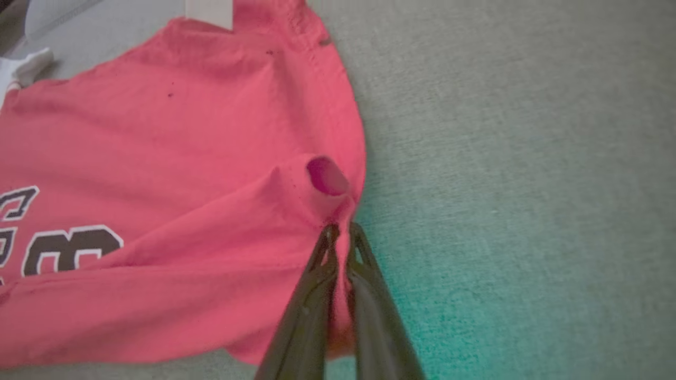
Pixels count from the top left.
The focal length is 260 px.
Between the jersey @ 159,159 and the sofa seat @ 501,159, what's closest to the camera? The sofa seat is closest.
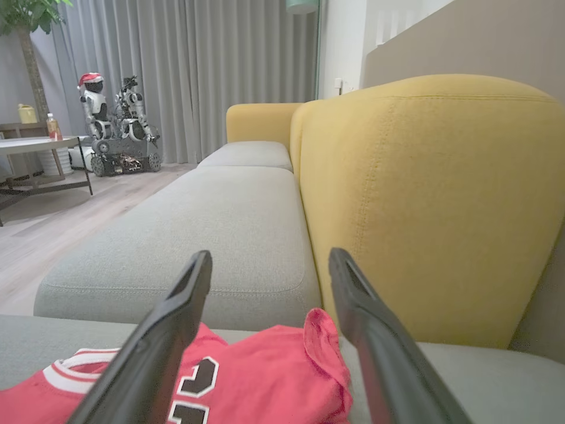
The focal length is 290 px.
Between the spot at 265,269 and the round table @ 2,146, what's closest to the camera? The spot at 265,269 is closest.
